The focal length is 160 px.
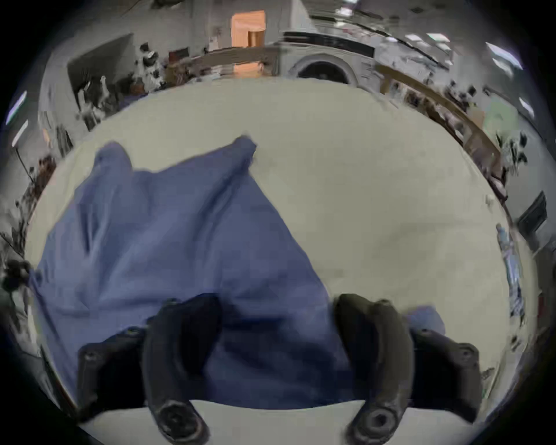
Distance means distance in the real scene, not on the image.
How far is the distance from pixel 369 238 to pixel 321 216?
48mm

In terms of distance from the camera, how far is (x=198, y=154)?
19.5 centimetres

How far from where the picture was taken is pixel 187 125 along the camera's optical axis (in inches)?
10.03

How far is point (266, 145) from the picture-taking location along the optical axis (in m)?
0.203

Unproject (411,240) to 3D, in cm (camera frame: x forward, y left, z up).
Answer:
(13.0, -13.5, -1.8)

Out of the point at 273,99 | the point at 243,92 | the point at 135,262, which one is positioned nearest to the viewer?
the point at 135,262

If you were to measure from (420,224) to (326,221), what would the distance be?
0.384 feet

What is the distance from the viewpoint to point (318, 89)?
1.269 feet

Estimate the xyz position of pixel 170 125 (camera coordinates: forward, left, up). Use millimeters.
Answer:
(271, 237, 215)

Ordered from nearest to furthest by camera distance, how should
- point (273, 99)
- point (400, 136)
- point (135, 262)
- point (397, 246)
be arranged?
point (397, 246) → point (135, 262) → point (400, 136) → point (273, 99)

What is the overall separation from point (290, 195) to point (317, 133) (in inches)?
5.29

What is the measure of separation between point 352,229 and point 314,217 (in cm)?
3.7

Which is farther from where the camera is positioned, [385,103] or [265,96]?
[385,103]

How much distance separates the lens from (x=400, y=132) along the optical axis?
0.258m

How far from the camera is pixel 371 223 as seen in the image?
0.141 metres

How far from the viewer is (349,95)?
375 millimetres

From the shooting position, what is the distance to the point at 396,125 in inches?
11.04

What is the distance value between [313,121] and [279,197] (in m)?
0.184

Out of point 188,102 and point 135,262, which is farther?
point 188,102

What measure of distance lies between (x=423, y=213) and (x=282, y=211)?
171 millimetres

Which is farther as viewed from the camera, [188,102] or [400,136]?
[188,102]

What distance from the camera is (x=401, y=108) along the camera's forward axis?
0.390m

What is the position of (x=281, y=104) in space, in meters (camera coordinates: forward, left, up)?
(0.291, -0.006, 0.250)
